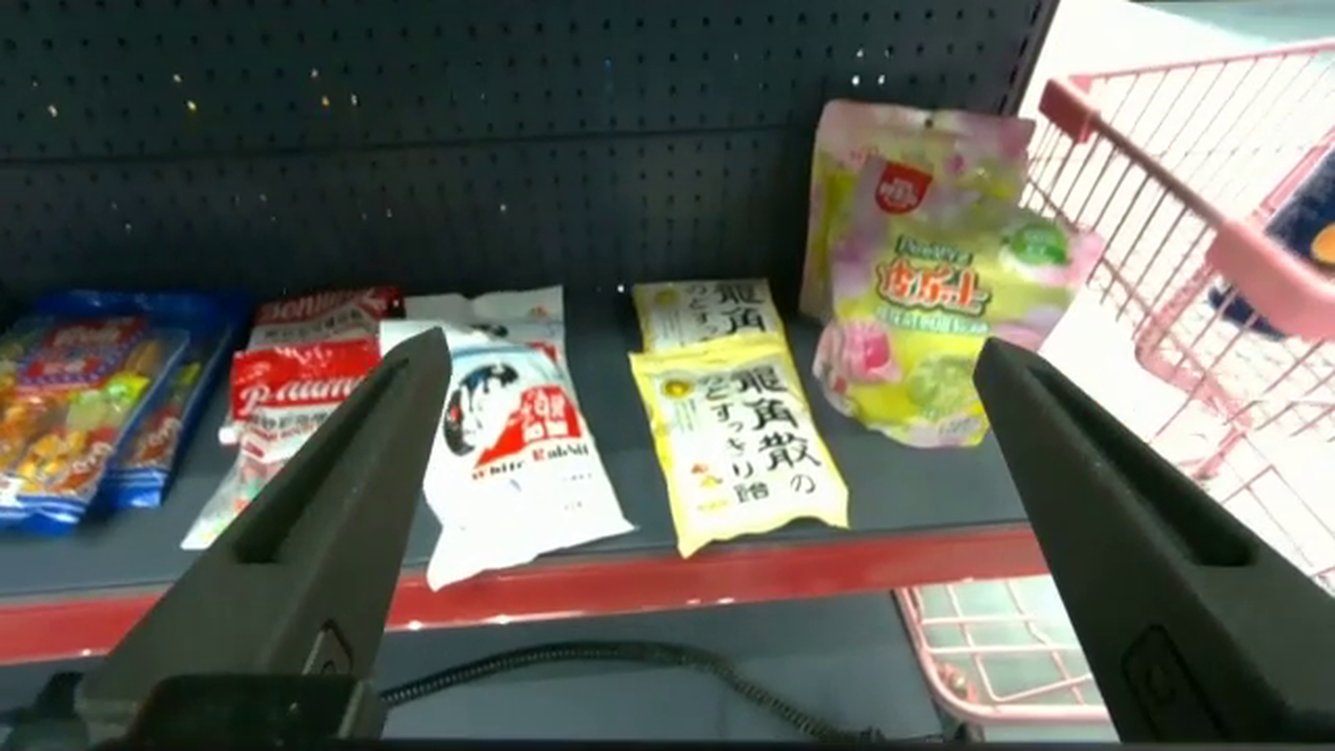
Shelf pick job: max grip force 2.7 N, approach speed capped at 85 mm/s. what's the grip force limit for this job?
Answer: The max grip force is 2.7 N.
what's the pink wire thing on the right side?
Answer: It's a shopping cart.
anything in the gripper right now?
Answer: No, nothing between the fingers.
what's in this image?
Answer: A gripper's two dark fingers face a dark shelf with a red front edge holding several bags of packaged sweets, with a pink shopping cart on the right.
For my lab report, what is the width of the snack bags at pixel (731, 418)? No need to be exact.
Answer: 0.11 meters
